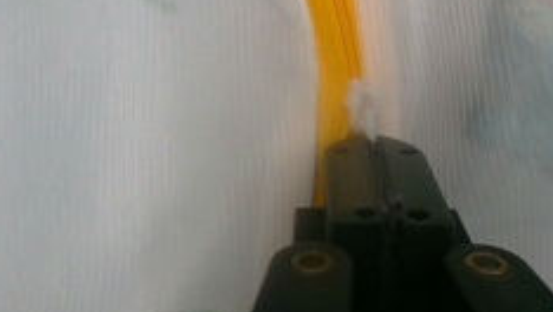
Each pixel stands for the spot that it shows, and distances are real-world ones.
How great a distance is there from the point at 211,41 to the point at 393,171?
0.044 metres

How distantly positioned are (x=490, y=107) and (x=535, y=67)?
0.059ft

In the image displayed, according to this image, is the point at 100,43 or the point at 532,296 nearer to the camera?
the point at 532,296

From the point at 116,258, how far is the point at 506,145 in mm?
99

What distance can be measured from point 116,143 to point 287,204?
3.5 centimetres

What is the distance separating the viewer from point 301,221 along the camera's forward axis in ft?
0.290

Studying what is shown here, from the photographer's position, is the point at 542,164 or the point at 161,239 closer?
the point at 161,239

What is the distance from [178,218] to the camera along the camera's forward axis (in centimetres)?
9.7

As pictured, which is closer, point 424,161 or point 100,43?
point 424,161

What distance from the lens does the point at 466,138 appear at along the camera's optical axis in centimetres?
12.3

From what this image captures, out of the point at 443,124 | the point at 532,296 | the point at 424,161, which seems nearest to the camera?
the point at 532,296

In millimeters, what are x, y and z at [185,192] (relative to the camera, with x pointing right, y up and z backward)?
(-17, -7, -98)

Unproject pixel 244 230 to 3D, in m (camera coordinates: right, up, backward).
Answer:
(-0.006, -0.015, -0.101)

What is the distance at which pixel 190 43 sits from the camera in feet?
0.332

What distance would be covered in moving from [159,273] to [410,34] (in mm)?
71

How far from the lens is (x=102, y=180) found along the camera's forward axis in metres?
0.113

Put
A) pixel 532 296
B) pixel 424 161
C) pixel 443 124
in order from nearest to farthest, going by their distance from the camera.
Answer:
pixel 532 296, pixel 424 161, pixel 443 124

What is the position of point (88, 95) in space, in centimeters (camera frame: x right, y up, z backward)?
(-4.3, 1.4, -12.1)

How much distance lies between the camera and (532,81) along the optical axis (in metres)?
0.133

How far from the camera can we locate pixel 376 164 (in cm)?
9.3

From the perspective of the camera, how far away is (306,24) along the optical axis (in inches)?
4.16

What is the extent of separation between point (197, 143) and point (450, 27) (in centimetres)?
6.0

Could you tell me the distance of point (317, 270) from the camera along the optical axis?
0.069 m
